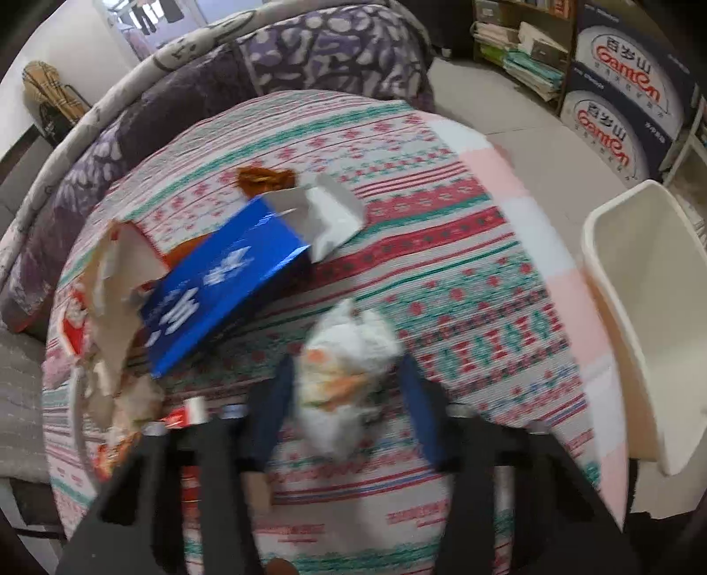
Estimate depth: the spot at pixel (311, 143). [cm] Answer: 21.0cm or so.
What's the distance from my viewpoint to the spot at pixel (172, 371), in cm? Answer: Maybe 11.4cm.
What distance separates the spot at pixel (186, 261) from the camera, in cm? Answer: The spot at pixel (186, 261) sits about 13.8cm away.
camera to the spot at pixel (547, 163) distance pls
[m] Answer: The spot at pixel (547, 163) sits about 0.479m away.
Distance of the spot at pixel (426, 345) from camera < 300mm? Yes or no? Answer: yes
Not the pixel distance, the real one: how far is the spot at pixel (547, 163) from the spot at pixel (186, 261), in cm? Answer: I get 73.9cm.
